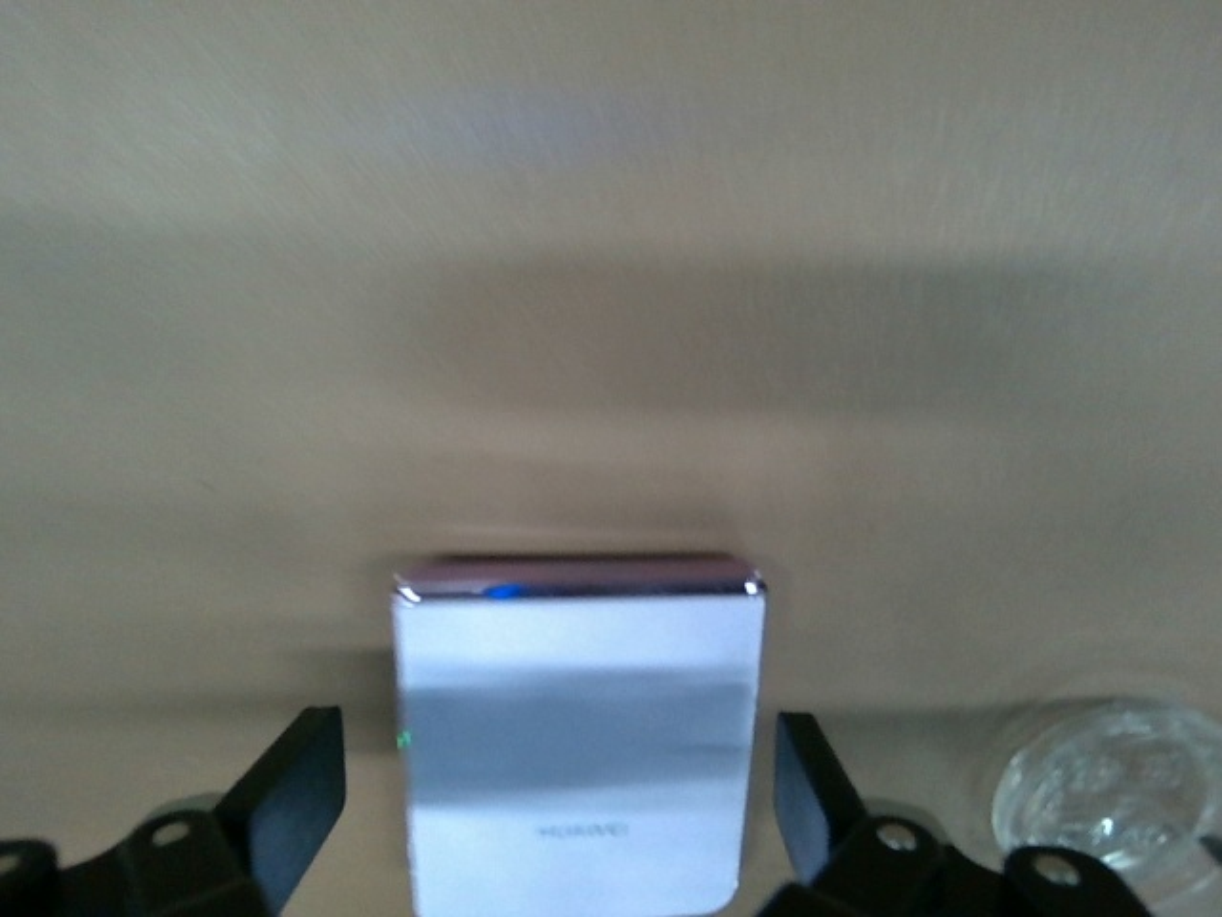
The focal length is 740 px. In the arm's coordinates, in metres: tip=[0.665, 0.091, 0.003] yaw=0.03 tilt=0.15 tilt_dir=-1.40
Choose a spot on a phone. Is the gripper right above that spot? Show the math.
Phone: at (573, 736)
Going straight down, the gripper lands at: (567, 730)
Gap right in the image ≈ 0.002 m
Gap up in the image ≈ 0.002 m
Image right, in the arm's axes = (cos(yaw), sin(yaw)) = (cos(0.03), sin(0.03)) = (1.000, 0.030)
Image up, in the arm's axes = (-sin(yaw), cos(yaw)) = (-0.030, 1.000)
Move = gap right · image right + gap up · image up = 0.002 · (1.000, 0.030) + 0.002 · (-0.030, 1.000) = (0.002, 0.002) m
New position = tip + move = (0.665, 0.091) + (0.002, 0.002) = (0.667, 0.093) m
Distance to move = √(0.002² + 0.002²) = 0.003 m
Lined up (within 0.02 m)? 0.003 < 0.02, so yes
